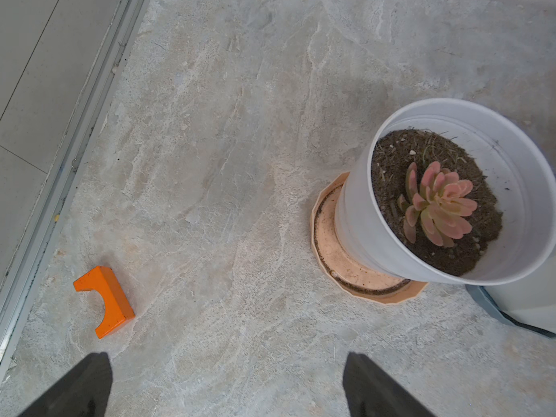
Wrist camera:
### At what distance from the camera does the point at (13, 133) appear?
A. 1051 millimeters B. 257 millimeters C. 520 millimeters
B

### Report the depth value at the point at (386, 234).
A. 119 millimeters B. 346 millimeters C. 70 millimeters D. 203 millimeters
D

### Tell me how far into the scene the point at (90, 118) sits, measured from the camera.
A. 327 millimeters B. 231 millimeters
A

### I need the actual distance from the point at (463, 190) to the point at (59, 138), not the on-screen one.
A. 454 millimeters B. 220 millimeters
A

### What depth does the camera see the point at (463, 190) at?
A. 241 millimeters B. 342 millimeters C. 119 millimeters D. 169 millimeters
A

### Estimate the distance between the camera and the point at (398, 72).
A. 239 millimeters B. 391 millimeters
B

### how much further back is the point at (59, 138) compared to the point at (140, 410)
A. 358 millimeters B. 132 millimeters C. 217 millimeters D. 80 millimeters
D

### how far is it the point at (140, 410) to the point at (398, 72)
A. 198 millimeters B. 127 millimeters C. 477 millimeters D. 307 millimeters
C

